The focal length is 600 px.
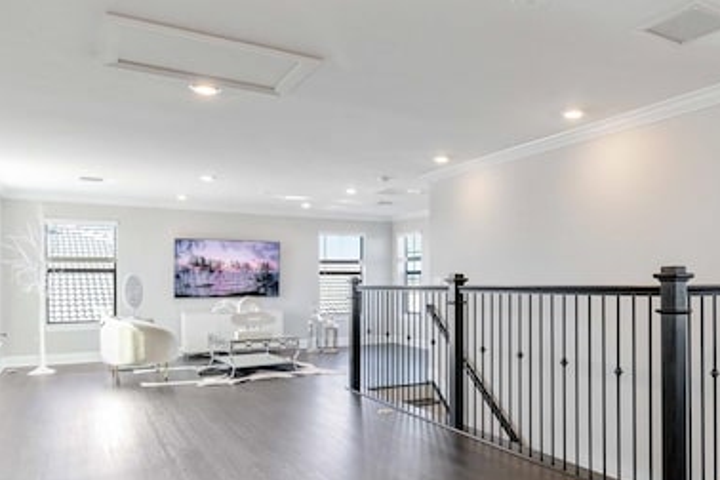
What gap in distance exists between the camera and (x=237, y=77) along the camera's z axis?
13.0 ft

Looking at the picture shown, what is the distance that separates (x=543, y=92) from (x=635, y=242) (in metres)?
1.36

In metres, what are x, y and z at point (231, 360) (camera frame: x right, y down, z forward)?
(-1.59, 1.56, 7.84)

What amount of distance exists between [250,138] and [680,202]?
3643mm

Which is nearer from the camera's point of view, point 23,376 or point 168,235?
point 23,376

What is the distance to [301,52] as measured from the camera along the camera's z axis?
3507 mm

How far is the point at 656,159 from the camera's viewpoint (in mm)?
4168

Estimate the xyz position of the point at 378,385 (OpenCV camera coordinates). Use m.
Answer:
(0.21, 1.61, 6.53)

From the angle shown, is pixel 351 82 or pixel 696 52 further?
pixel 351 82

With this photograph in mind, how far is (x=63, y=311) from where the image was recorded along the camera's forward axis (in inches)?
386

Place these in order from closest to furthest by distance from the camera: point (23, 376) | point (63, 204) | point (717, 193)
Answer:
point (717, 193) < point (23, 376) < point (63, 204)

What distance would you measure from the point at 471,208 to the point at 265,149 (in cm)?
216

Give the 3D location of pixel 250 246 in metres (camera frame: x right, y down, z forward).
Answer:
(-1.84, 0.15, 10.86)

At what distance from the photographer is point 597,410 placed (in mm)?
4675

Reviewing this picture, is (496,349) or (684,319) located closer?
(684,319)

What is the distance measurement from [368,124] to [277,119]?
0.71 meters

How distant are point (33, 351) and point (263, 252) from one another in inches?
144

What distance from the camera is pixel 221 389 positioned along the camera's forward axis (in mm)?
6574

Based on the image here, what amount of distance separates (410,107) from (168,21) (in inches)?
70.5

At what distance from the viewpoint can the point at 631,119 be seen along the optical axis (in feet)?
14.2

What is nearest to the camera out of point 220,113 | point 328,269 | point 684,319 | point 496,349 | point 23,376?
point 684,319

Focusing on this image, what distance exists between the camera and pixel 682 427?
2.69 m

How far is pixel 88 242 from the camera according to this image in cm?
997
